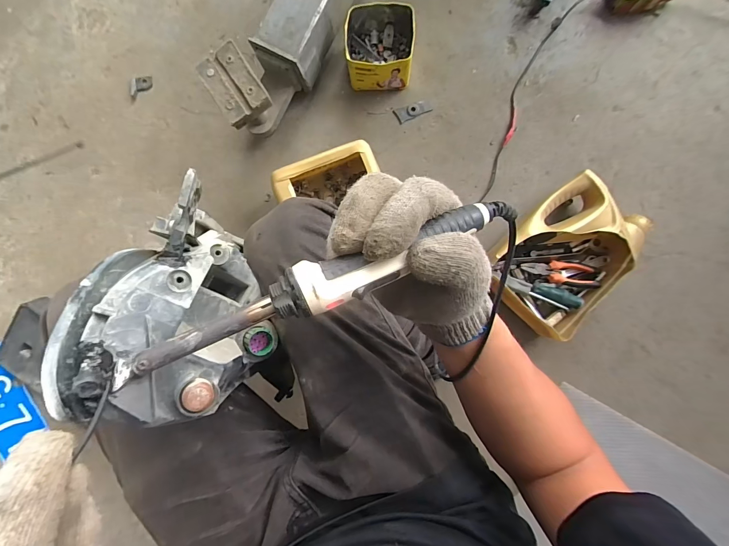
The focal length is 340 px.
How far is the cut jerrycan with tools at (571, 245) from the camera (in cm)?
67.8
